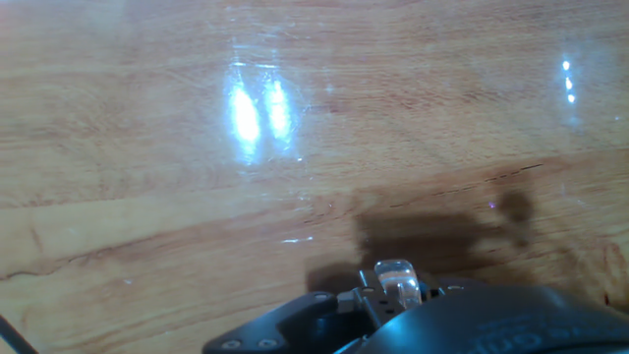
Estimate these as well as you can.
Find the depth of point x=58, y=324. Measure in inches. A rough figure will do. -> 14
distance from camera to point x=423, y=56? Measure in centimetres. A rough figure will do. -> 36
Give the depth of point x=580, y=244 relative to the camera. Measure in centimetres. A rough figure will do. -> 37
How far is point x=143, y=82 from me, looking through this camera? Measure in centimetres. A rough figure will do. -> 36
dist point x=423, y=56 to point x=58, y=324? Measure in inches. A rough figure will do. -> 14
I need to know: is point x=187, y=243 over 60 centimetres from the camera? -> No
